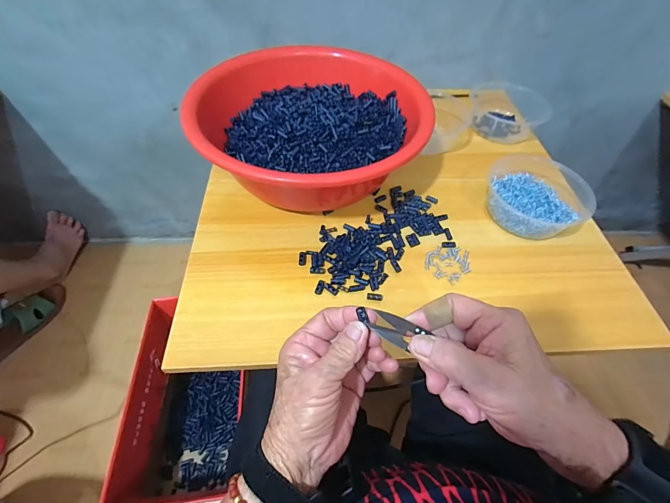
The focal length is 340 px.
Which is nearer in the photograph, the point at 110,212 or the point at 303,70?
the point at 303,70

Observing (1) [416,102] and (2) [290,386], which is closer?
(2) [290,386]

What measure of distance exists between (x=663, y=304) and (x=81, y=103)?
1703 mm

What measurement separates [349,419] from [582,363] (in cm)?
91.3

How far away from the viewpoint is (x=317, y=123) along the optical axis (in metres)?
0.555

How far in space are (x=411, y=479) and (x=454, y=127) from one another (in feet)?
1.926

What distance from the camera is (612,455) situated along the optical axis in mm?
207

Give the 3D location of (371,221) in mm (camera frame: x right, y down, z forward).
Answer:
(55, -44, 496)

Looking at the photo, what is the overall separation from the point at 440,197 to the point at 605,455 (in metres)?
0.390

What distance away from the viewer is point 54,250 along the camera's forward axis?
37.58 inches

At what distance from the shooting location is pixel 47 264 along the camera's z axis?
3.034 ft

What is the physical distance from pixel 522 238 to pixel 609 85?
1.829 feet

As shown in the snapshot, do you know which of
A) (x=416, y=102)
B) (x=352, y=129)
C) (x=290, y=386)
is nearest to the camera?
(x=290, y=386)

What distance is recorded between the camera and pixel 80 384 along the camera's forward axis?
0.835 metres

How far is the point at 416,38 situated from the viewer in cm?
68.0

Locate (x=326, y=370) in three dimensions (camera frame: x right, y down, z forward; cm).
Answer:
(-0.6, 8.9, 25.2)

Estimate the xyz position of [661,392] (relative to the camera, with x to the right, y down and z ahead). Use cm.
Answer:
(84.3, 36.2, 85.8)

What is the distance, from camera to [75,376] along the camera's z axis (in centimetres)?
84.8

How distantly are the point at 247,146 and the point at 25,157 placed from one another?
0.684 m

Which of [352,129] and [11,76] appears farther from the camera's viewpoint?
[11,76]

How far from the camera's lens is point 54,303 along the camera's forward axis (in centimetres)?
92.1

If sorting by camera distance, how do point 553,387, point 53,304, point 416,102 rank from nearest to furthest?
point 553,387, point 416,102, point 53,304

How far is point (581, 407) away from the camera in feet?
0.704
